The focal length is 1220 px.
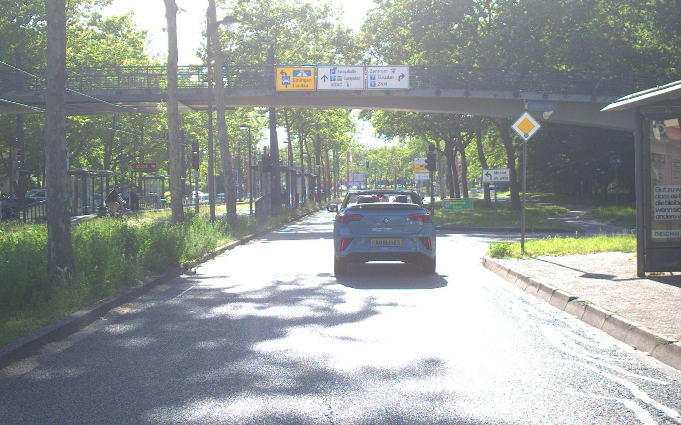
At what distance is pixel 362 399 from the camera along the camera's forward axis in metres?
8.63

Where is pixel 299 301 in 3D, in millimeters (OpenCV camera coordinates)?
(-514, 1232, 16039)

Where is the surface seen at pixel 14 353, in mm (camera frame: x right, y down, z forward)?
(-2707, 1208, 10154)

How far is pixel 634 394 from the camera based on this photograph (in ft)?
29.4

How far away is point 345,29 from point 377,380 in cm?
5387

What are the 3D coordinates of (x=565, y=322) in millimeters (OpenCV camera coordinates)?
(2607, 1300, 13947)

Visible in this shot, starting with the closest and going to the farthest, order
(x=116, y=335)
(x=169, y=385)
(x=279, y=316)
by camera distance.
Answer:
(x=169, y=385)
(x=116, y=335)
(x=279, y=316)

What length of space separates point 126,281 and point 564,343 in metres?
6.47

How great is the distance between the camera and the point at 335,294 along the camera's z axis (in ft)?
56.6

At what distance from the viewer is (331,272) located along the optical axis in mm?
21311

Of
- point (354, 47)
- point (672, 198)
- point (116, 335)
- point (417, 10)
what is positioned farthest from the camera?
point (417, 10)

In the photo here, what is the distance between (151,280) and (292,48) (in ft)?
144

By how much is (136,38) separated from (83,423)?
191 feet

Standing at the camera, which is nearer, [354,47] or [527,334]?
[527,334]

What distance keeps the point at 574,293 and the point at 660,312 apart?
2.49 metres

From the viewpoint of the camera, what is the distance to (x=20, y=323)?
40.6 ft

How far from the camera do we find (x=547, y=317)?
14332mm

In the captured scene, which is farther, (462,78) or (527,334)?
(462,78)

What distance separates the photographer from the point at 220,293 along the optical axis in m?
17.3

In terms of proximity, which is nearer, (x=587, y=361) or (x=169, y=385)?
(x=169, y=385)

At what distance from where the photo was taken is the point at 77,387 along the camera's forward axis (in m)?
9.21

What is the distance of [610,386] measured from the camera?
9304mm

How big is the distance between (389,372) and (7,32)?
65373 mm
